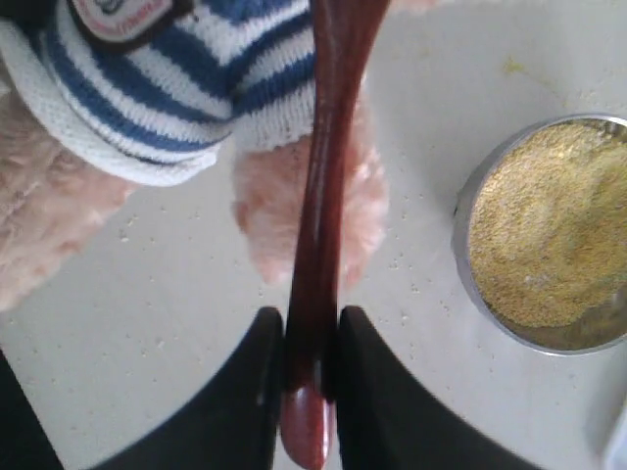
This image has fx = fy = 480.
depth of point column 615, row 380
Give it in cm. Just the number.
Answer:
36.6
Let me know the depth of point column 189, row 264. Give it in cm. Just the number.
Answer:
32.2
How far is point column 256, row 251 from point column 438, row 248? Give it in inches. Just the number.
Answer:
8.8
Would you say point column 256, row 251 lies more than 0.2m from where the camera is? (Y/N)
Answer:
N
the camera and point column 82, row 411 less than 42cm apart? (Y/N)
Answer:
Y
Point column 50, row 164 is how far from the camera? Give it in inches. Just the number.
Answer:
5.9
